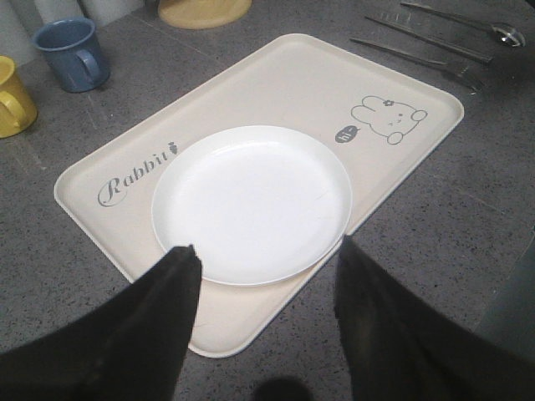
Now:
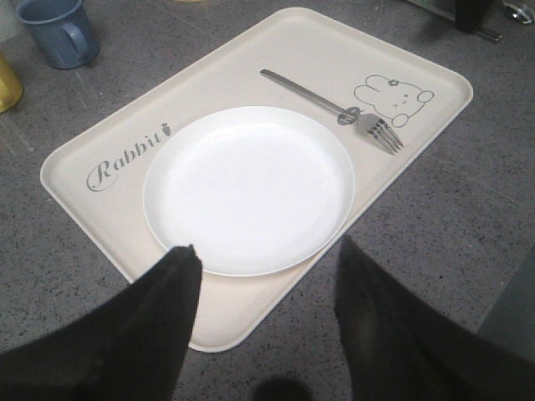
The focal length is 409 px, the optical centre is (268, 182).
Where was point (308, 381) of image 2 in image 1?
[309, 385]
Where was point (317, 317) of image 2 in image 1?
[317, 325]
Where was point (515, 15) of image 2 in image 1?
[504, 39]
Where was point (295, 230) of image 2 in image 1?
[296, 241]
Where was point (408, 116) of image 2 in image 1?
[402, 134]
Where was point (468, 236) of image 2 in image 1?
[461, 247]
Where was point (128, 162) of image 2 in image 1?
[137, 179]
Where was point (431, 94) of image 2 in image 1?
[425, 113]
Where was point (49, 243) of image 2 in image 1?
[62, 256]
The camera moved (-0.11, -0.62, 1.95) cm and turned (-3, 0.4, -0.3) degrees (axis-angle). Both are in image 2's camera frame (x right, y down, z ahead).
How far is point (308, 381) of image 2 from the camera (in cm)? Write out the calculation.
Match in image 1: (309, 385)
Lens distortion: small
Without the rotation = (309, 385) rotated by (3, -0.4, 0.3) degrees = (304, 359)
Parallax in y = 359 − 381 = -22 px
Pixels from centre = 359 − 182 = 177 px
Depth = (focal length × move down − pixels from centre × move ahead) ÷ parallax = (409 × (-0.62) − 177 × 1.95) ÷ (-22) = (-253.58 − 345.15) ÷ (-22) = -598.73 ÷ (-22) = 27.2 cm
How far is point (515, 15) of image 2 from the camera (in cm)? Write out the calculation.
Match in image 1: (504, 39)
Lens distortion: small
Without the rotation = (504, 39) rotated by (3, -0.4, 0.3) degrees = (506, 16)
Parallax in x = 506 − 515 = -9 px, too small to triangulate
Depth by eye ≈ 51.4 cm
